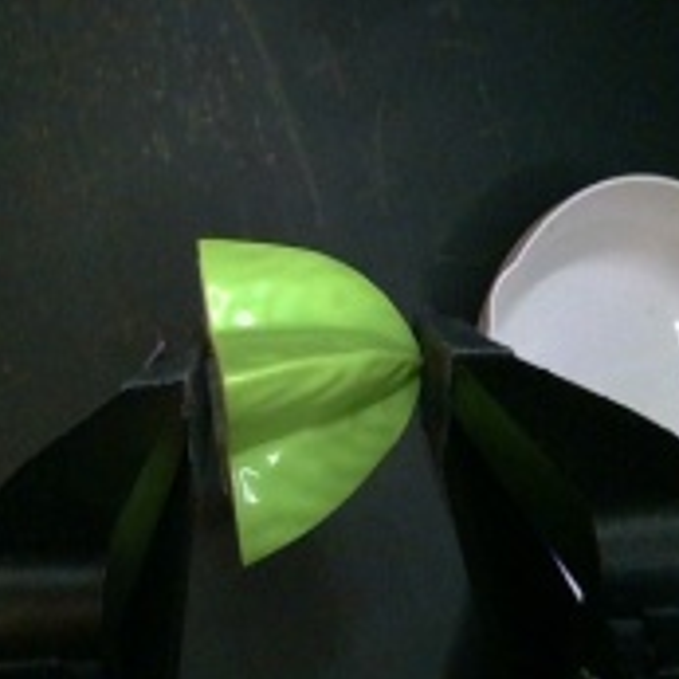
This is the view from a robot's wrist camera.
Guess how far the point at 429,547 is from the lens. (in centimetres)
23.4 centimeters
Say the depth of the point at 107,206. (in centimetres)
21.2 centimeters
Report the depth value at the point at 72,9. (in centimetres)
21.3 centimeters
